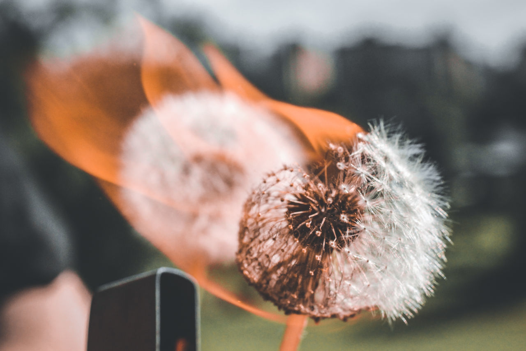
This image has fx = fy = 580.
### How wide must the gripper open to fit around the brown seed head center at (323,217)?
~1.5 cm.

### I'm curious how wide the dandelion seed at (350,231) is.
~4.6 cm.

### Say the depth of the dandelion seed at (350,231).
~12.2 cm.

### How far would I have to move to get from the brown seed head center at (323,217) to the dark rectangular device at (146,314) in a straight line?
~4.1 cm.

